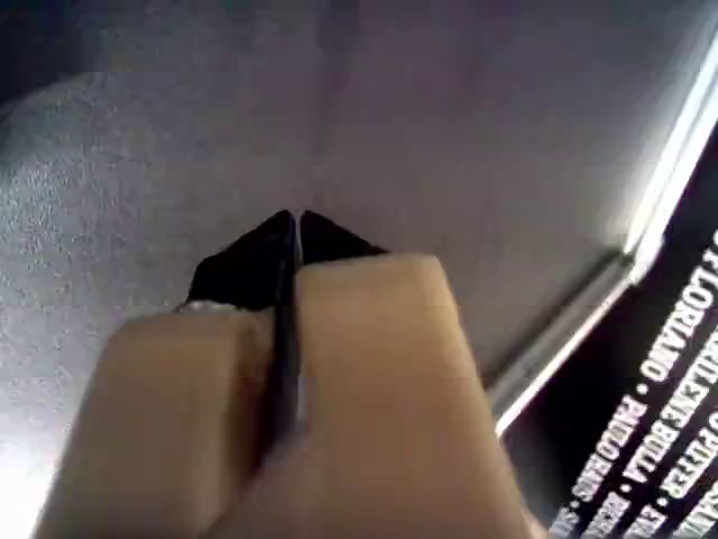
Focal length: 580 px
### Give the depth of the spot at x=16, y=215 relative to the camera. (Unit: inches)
Around 7.3 in.

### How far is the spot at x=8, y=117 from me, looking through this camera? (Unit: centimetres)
Around 16.9 cm.

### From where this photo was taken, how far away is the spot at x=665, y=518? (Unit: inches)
Around 29.0 in.

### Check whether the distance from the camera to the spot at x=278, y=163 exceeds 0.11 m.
Yep.

